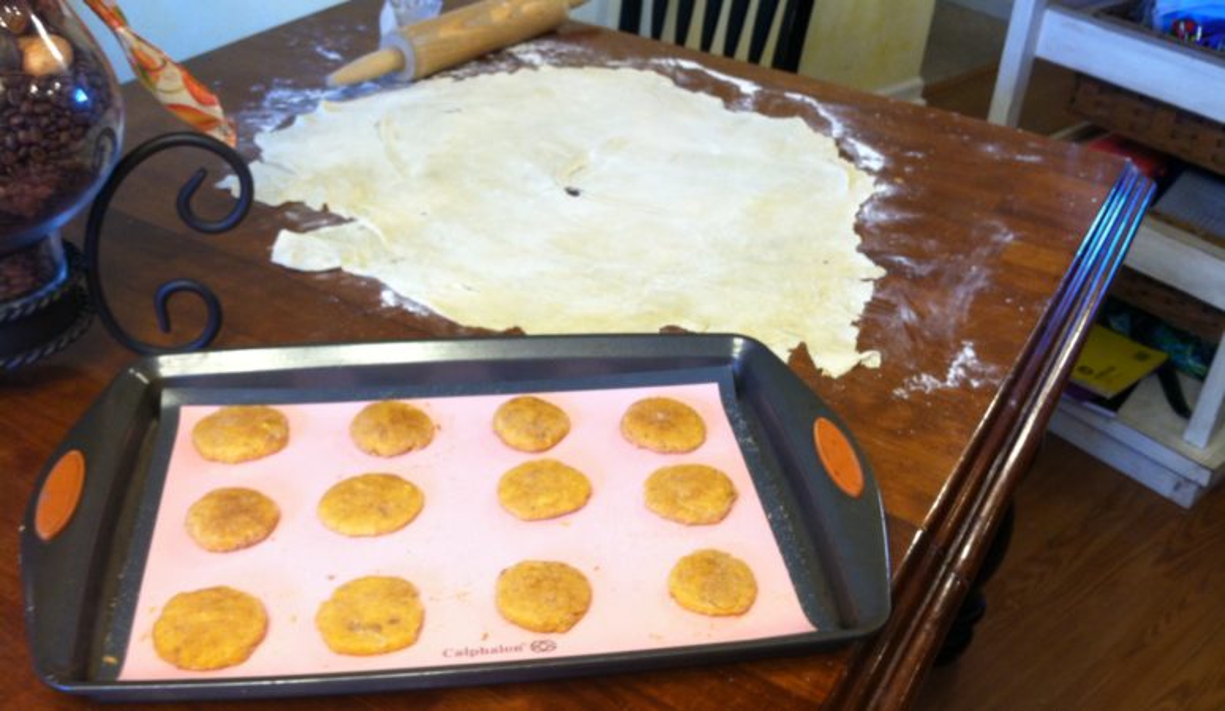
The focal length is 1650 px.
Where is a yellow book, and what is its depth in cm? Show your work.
Position in the image: (1113, 362)
Opposite edges: (1072, 368), (1167, 356)
Apparent size = √((1167 − 1072)² + (368 − 356)²) = 96 px
Physical size ≈ 12.4 cm
Distance from the camera = focal length × physical size ÷ apparent size = 1650 × 12.4 ÷ 96 = 213.1 cm
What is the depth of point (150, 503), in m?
1.017
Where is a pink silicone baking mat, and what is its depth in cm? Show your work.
Position in the image: (460, 539)
Opposite edges: (152, 549), (768, 530)
Apparent size = √((768 − 152)² + (549 − 530)²) = 616 px
Physical size ≈ 37.4 cm
Distance from the camera = focal length × physical size ÷ apparent size = 1650 × 37.4 ÷ 616 = 100.2 cm
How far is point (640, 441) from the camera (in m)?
1.072
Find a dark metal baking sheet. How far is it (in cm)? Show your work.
Position in the image: (444, 367)
Opposite edges: (27, 519), (868, 468)
Apparent size = √((868 − 27)² + (519 − 468)²) = 843 px
Physical size ≈ 53.1 cm
Distance from the camera = focal length × physical size ÷ apparent size = 1650 × 53.1 ÷ 843 = 103.9 cm
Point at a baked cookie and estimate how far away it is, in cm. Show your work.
Position in the image: (209, 629)
Opposite edges: (154, 640), (267, 616)
Apparent size = √((267 − 154)² + (640 − 616)²) = 116 px
Physical size ≈ 6.6 cm
Distance from the camera = focal length × physical size ÷ apparent size = 1650 × 6.6 ÷ 116 = 93.9 cm
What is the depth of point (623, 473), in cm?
105.8
